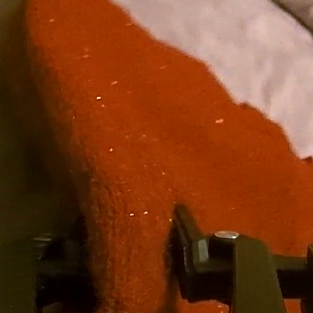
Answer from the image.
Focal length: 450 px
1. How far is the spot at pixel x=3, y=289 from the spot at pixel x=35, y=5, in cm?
16.0 centimetres
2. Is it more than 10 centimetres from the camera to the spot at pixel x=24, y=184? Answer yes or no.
Yes
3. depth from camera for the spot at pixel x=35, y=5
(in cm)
20.4 centimetres
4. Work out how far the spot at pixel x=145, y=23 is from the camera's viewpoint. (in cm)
37.4 centimetres
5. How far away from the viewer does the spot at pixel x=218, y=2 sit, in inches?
20.5 inches
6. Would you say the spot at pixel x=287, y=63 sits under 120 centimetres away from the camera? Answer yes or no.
Yes
